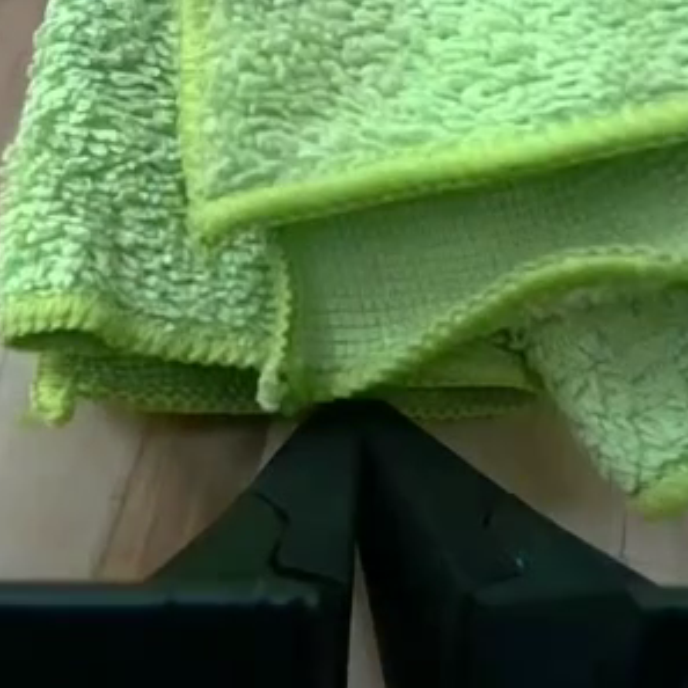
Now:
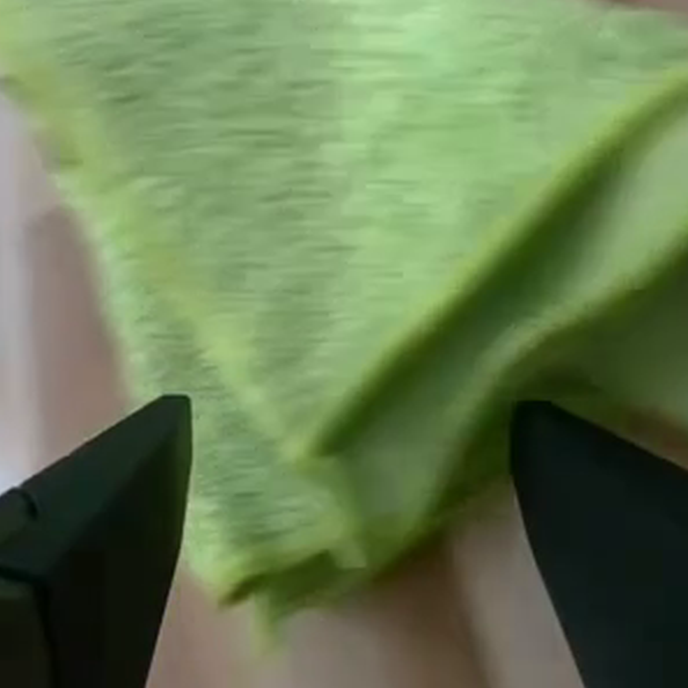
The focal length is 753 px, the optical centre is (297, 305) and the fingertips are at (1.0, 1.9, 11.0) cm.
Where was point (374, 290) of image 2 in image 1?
[423, 104]
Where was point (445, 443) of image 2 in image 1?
[427, 336]
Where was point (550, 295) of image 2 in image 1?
[618, 226]
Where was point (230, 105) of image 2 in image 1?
out of view
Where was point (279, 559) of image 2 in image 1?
[126, 338]
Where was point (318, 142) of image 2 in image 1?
out of view
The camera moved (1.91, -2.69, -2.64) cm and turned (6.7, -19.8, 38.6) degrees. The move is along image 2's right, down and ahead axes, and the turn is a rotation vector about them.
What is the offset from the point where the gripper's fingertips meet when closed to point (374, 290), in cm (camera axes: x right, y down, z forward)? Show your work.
In image 1: (423, 104)
Lens distortion: small
Corrected for the turn = (423, 104) rotated by (-6.7, 19.8, -38.6) degrees = (547, 53)
Parallax in y = 53 - 290 = -237 px
Pixels from centre = 53 - 305 = -252 px
Depth = (focal length * move down - pixels from centre * move ahead) / parallax = (753 * (-2.69) - (-252) * (-2.64)) / (-237) = (-2025.57 - 665.28) / (-237) = -2690.85 / (-237) = 11.4 cm
Right of the camera = (x - centre x) * depth / focal length = (374 - 297) * 11.4 / 753 = 1.2 cm
Down from the camera = (y - centre y) * depth / focal length = (290 - 305) * 11.4 / 753 = -0.2 cm
From the fingertips = (right, down, depth) - fingertips = (1.2, -0.2, 11.4) - (1.0, 1.9, 11.0) = (0.2, -2.1, 0.4) cm
Between the fingers? no
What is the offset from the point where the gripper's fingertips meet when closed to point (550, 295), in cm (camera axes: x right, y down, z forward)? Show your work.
In image 1: (618, 226)
Lens distortion: small
Corrected for the turn = (618, 226) rotated by (-6.7, 19.8, -38.6) degrees = (832, -12)
Parallax in y = -12 - 295 = -307 px
Pixels from centre = -12 - 305 = -317 px
Depth = (focal length * move down - pixels from centre * move ahead) / parallax = (753 * (-2.69) - (-317) * (-2.64)) / (-307) = (-2025.57 - 836.88) / (-307) = -2862.45 / (-307) = 9.3 cm
Right of the camera = (x - centre x) * depth / focal length = (550 - 297) * 9.3 / 753 = 3.1 cm
Down from the camera = (y - centre y) * depth / focal length = (295 - 305) * 9.3 / 753 = -0.1 cm
From the fingertips = (right, down, depth) - fingertips = (3.1, -0.1, 9.3) - (1.0, 1.9, 11.0) = (2.1, -2.0, -1.7) cm
Between the fingers? no
